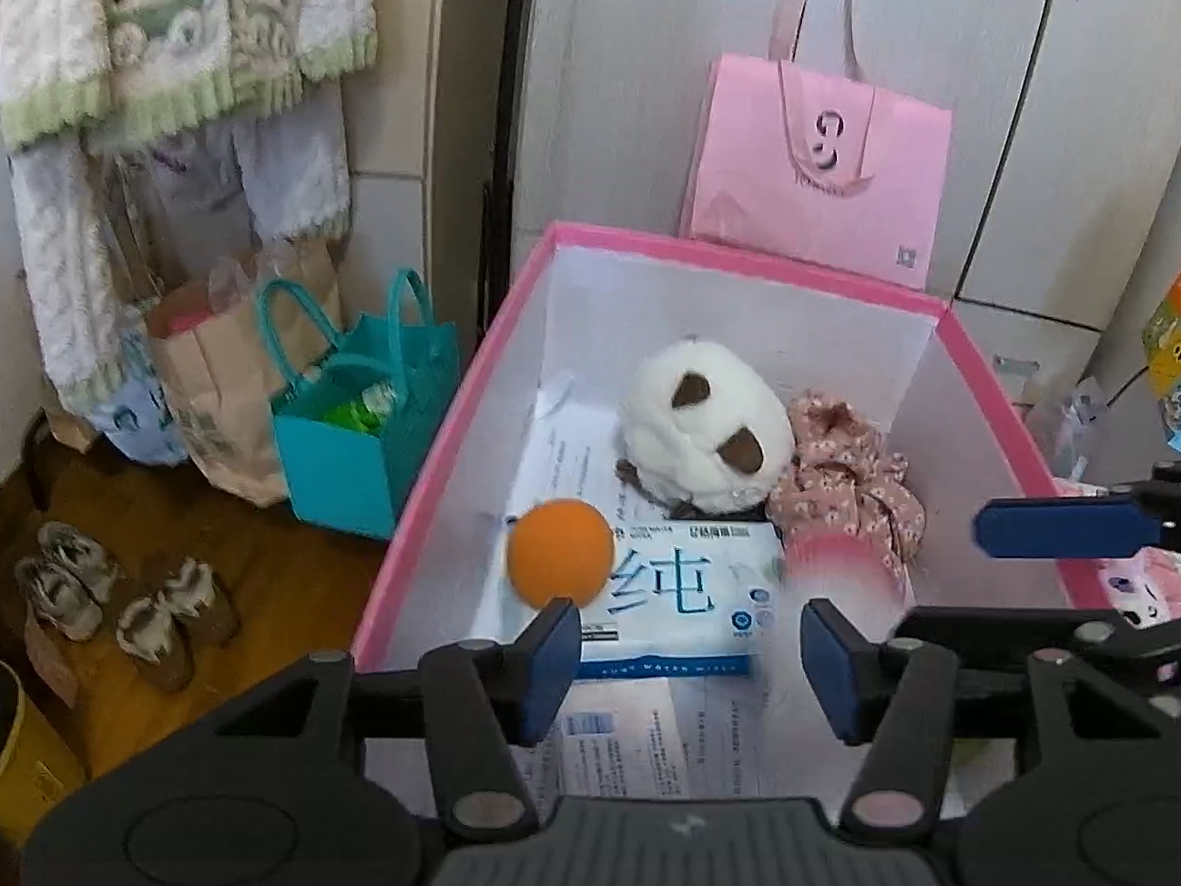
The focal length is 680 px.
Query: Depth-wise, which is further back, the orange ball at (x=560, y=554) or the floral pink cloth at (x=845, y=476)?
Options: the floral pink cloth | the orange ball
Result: the floral pink cloth
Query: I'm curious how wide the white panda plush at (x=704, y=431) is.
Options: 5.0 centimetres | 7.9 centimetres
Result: 7.9 centimetres
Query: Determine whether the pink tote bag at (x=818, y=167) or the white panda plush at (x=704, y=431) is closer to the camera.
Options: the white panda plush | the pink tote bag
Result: the white panda plush
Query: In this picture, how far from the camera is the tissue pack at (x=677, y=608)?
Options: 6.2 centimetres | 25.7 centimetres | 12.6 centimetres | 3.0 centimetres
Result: 25.7 centimetres
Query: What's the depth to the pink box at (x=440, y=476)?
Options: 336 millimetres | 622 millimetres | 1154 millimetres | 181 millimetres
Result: 181 millimetres
